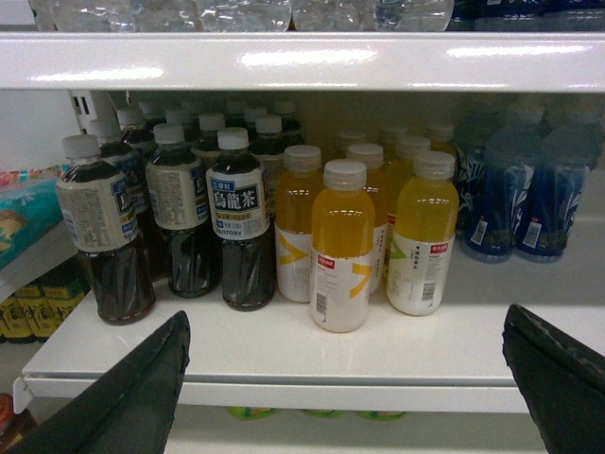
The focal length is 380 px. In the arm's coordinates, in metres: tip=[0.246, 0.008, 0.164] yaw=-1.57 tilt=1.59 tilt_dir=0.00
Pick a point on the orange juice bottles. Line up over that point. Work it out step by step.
Orange juice bottles: pixel (342, 247)
Spot straight below the gripper: below the image
Offset right in the image ~ 0.019 m
Offset up in the image ~ 0.238 m
Image right, in the arm's axes = (cos(yaw), sin(yaw)) = (cos(-1.57), sin(-1.57)) = (0.001, -1.000)
Image up, in the arm's axes = (-sin(yaw), cos(yaw)) = (1.000, 0.001)
Move = offset right * image right + offset up * image up = 0.019 * (0.001, -1.000) + 0.238 * (1.000, 0.001) = (0.238, -0.019) m
Goal = tip + move = (0.246, 0.008) + (0.238, -0.019) = (0.484, -0.011) m
Distance to move = sqrt(0.238**2 + (-0.019)**2) = 0.239 m
Already lined up (within 0.02 m)? 0.239 >= 0.02, so no
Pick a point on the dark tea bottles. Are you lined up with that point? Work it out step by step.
Dark tea bottles: pixel (240, 231)
Spot straight below the gripper: below the image
Offset right in the image ~ -0.085 m
Offset up in the image ~ 0.270 m
Image right, in the arm's axes = (cos(yaw), sin(yaw)) = (cos(-1.57), sin(-1.57)) = (0.001, -1.000)
Image up, in the arm's axes = (-sin(yaw), cos(yaw)) = (1.000, 0.001)
Move = offset right * image right + offset up * image up = -0.085 * (0.001, -1.000) + 0.270 * (1.000, 0.001) = (0.270, 0.085) m
Goal = tip + move = (0.246, 0.008) + (0.270, 0.085) = (0.516, 0.093) m
Distance to move = sqrt(0.270**2 + 0.085**2) = 0.283 m
Lined up (within 0.02 m)? 0.283 >= 0.02, so no
